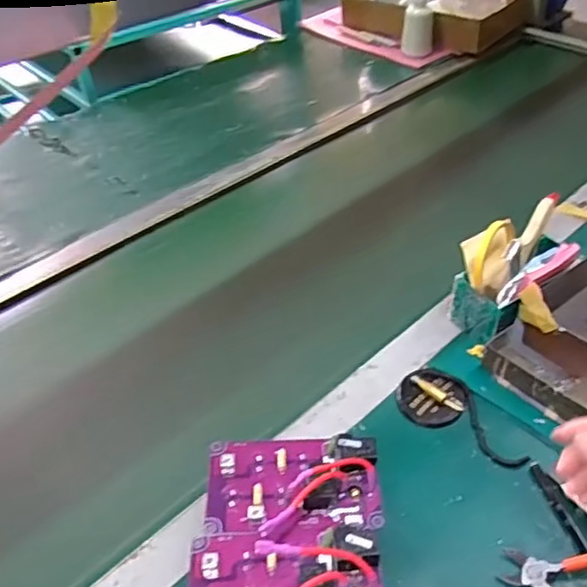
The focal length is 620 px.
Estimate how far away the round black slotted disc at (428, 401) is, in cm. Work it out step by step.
Edges: (395, 398), (468, 398)
Real span: about 7.5 cm
Span in pixels = 468 - 395 = 73 px
Distance from the camera = focal length * real span / span in pixels = 620 * 7.5 / 73 = 63.7 cm
